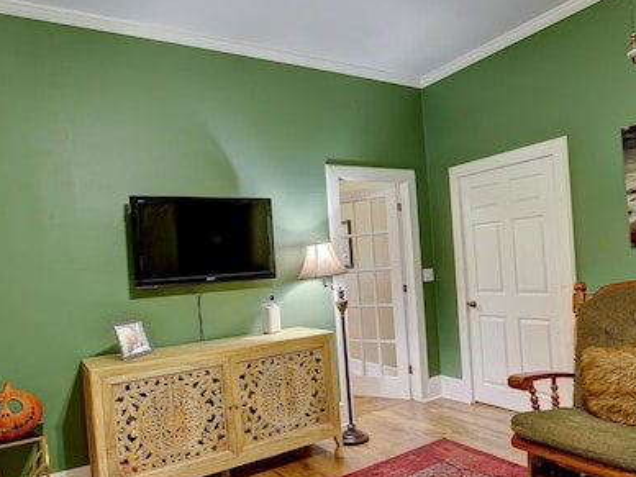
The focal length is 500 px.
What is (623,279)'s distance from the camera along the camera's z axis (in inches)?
122

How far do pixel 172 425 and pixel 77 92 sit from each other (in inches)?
80.9

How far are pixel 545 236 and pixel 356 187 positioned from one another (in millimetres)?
1807

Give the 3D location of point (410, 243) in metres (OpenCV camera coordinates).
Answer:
(0.83, 0.05, 4.39)

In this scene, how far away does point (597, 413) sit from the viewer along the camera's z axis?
2360 millimetres

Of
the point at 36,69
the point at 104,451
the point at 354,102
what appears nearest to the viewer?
the point at 104,451

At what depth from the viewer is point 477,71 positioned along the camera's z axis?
13.4 ft

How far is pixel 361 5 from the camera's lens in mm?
3254

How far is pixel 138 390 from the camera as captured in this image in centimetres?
265

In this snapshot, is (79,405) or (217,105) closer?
(79,405)

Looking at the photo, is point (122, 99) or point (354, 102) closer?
point (122, 99)

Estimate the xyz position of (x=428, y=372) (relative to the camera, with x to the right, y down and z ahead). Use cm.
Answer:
(100, 121, 436)

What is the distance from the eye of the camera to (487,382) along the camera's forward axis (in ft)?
13.2

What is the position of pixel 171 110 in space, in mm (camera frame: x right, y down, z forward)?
(-970, -843, 3418)

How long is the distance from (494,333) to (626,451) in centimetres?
203

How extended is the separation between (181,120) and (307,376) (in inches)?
74.9

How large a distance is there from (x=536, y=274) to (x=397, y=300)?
4.16ft

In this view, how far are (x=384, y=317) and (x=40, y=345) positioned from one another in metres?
2.83

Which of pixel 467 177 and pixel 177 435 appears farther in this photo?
pixel 467 177

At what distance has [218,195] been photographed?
353 centimetres

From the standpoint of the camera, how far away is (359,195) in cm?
478

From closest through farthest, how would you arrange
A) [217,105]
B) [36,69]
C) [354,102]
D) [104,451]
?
[104,451] < [36,69] < [217,105] < [354,102]

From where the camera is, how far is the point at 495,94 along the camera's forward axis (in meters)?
3.92
